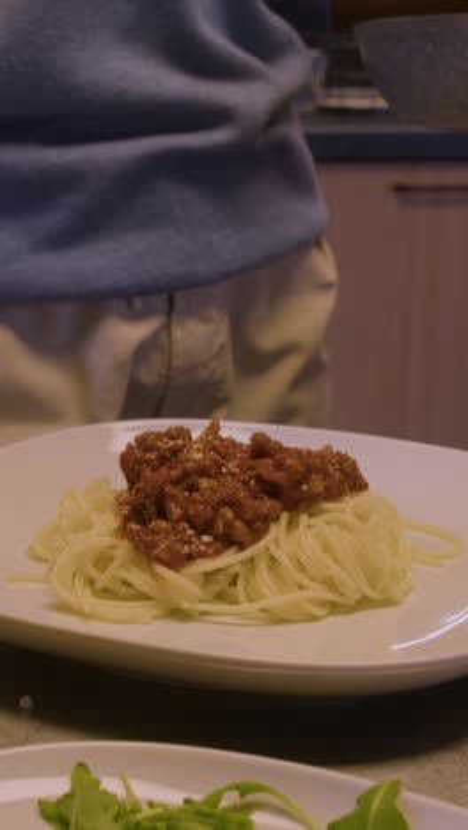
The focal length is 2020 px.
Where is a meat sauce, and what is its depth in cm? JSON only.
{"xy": [220, 490], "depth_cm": 87.4}
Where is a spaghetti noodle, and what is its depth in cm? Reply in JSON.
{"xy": [240, 579], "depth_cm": 87.9}
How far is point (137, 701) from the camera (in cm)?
80.2
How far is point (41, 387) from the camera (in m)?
1.128
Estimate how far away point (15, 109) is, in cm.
107.8
